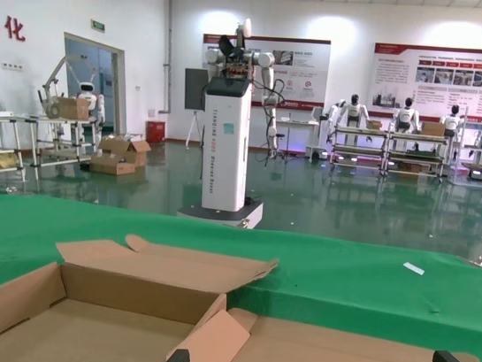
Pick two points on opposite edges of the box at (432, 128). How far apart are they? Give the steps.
Actual size ≈ 34.1 cm
Edges: (422, 128), (444, 130)
Apparent size = √((444 − 422)² + (130 − 128)²) = 22 px
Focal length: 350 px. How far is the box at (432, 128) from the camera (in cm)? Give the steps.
Distance = focal length × actual size ÷ apparent size = 350 × 34.1 ÷ 22 = 542.5 cm
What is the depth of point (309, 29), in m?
6.205
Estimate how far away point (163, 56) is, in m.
6.709
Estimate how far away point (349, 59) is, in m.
6.253
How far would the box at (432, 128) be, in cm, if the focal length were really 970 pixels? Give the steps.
Distance = focal length × actual size ÷ apparent size = 970 × 34.1 ÷ 22 = 1503.5 cm
